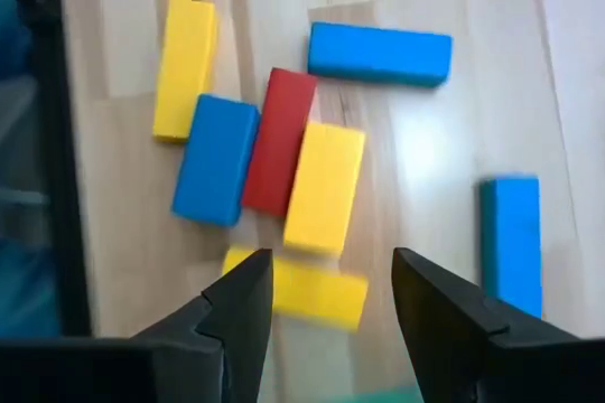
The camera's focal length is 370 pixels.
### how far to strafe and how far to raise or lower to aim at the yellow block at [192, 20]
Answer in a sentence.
The end effector points straight at the yellow block at [192, 20] after shifting 6.5 centimeters left and 7.9 centimeters up.

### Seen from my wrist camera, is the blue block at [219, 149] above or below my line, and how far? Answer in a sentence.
On the wrist cam picture, the blue block at [219, 149] is away from where the fingers aim, vertically, by 1.9 centimeters up.

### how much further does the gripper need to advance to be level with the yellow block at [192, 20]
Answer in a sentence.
The forward offset of the yellow block at [192, 20] from the gripper's fingertips along the gripper's pointing direction is 11.7 centimeters.

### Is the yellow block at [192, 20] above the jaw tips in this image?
Yes.

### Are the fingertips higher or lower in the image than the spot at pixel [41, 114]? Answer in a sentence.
The fingertips are lower in the image.

